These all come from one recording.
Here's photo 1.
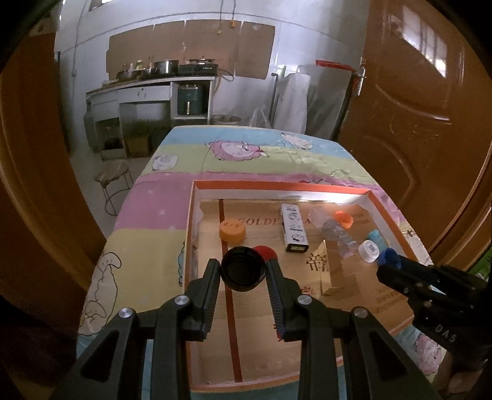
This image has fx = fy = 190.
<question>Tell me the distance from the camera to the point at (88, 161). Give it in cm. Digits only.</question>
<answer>146.9</answer>
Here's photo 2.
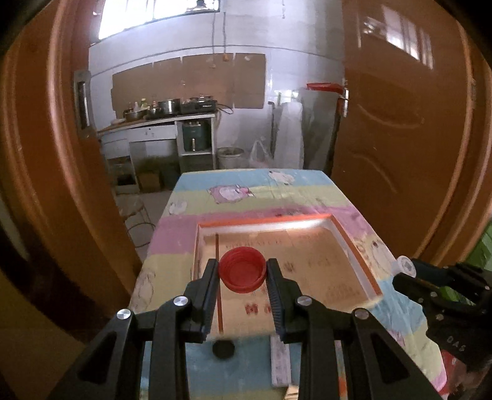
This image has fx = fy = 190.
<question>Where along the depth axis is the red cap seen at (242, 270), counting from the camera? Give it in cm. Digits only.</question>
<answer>11.3</answer>
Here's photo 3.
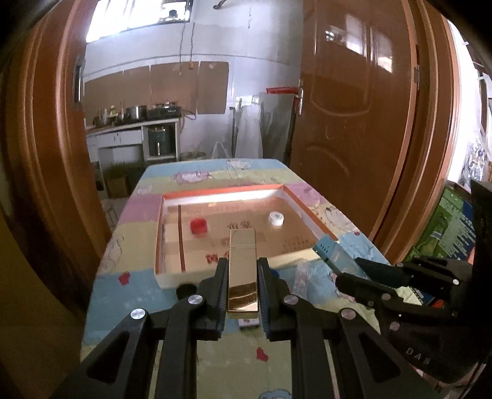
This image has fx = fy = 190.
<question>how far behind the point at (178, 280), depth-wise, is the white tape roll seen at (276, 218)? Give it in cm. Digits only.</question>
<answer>13.7</answer>
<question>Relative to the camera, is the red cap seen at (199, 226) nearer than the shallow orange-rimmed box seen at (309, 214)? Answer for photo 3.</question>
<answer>Yes</answer>
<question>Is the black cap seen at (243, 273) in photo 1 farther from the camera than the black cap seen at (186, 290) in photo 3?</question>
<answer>No</answer>
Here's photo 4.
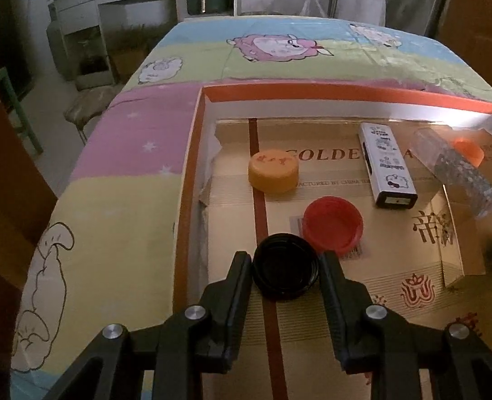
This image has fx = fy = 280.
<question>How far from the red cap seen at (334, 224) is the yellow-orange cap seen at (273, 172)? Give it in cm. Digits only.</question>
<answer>4.6</answer>
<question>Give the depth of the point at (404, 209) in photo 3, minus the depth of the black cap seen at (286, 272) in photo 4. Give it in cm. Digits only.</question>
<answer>35.2</answer>
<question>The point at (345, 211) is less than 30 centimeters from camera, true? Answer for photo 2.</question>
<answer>No</answer>
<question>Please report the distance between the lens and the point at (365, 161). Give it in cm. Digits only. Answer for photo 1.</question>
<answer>76.6</answer>
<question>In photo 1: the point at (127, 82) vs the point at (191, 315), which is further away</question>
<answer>point at (127, 82)</answer>
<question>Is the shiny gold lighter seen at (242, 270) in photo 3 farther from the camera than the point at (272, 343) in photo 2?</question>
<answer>No</answer>
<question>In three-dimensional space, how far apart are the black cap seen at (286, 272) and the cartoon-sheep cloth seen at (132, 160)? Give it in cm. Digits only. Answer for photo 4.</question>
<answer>13.6</answer>
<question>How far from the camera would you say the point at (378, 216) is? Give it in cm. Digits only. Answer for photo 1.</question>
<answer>26.1</answer>
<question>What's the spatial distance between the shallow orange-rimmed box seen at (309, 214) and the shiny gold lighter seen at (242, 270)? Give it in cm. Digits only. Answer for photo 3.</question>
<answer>30.5</answer>
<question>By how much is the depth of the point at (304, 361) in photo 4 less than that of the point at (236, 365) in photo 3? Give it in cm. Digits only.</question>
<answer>5.3</answer>
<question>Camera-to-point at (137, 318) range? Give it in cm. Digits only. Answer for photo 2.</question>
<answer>6.0</answer>
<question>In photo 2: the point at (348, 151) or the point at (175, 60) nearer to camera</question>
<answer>point at (348, 151)</answer>
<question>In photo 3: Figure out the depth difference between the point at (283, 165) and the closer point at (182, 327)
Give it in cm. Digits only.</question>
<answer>66.6</answer>
